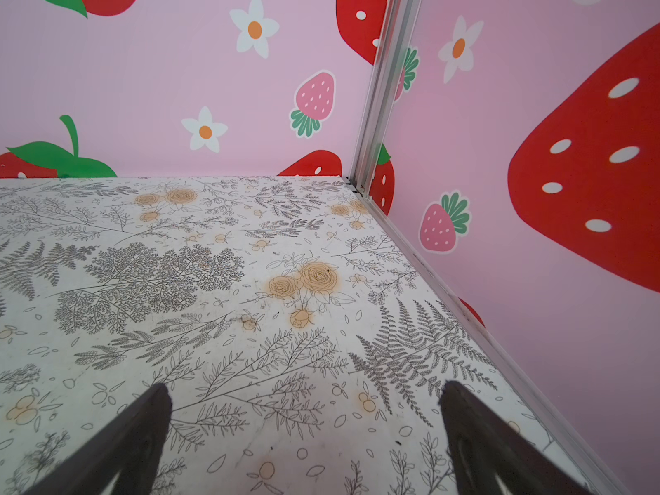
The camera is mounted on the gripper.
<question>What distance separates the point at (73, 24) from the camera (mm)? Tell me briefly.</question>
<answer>In camera coordinates, the point at (73, 24) has a depth of 290 mm.</answer>
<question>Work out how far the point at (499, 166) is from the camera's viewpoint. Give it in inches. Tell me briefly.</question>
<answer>The depth of the point at (499, 166) is 11.9 in.</answer>
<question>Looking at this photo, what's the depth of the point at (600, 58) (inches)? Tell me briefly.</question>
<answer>Looking through the camera, the point at (600, 58) is about 8.8 in away.</answer>
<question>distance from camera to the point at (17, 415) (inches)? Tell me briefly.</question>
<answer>The distance from the camera to the point at (17, 415) is 6.0 in.</answer>
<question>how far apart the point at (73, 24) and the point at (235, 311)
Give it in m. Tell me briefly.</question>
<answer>The distance of the point at (73, 24) from the point at (235, 311) is about 0.368 m.</answer>
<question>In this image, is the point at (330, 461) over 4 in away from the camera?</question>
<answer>Yep.</answer>
